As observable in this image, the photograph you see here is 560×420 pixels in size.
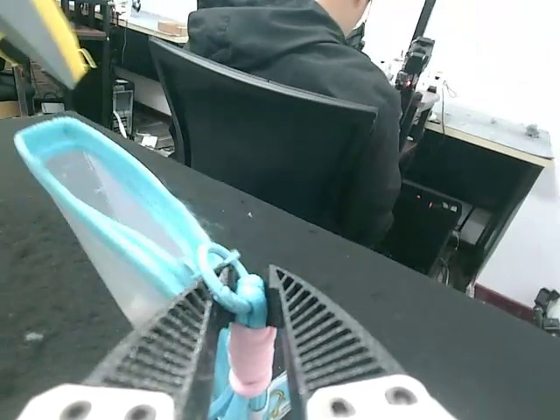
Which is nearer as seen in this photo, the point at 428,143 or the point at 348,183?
the point at 348,183

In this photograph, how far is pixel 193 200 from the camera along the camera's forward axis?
1.695 ft

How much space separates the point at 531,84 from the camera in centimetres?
144.6

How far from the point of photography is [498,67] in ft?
4.82

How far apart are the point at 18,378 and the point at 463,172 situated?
1490 millimetres

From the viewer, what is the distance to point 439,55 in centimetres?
152.8

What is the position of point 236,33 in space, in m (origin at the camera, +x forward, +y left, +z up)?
(0.722, 0.091, 0.322)

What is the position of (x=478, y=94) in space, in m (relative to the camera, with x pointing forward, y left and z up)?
(1.529, -0.739, 0.445)

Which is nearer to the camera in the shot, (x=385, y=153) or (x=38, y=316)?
(x=38, y=316)

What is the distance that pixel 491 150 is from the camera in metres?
1.37

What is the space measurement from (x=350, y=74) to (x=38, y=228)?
51.8 centimetres

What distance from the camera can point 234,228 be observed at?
0.48 m

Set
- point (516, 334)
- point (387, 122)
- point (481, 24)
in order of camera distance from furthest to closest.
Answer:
point (481, 24) > point (387, 122) > point (516, 334)

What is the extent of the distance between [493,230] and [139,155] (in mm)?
1391

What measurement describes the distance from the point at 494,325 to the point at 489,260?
1241mm

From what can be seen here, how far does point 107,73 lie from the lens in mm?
1919

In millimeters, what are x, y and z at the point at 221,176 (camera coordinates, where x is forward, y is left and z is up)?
(797, 131, 69)

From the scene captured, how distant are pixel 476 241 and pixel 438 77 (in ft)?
2.16

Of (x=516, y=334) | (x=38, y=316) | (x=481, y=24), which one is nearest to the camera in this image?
(x=38, y=316)

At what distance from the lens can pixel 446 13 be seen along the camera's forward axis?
1.47 m

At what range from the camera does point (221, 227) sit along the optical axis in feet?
1.57

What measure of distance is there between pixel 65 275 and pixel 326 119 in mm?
449

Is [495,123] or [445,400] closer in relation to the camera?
[445,400]
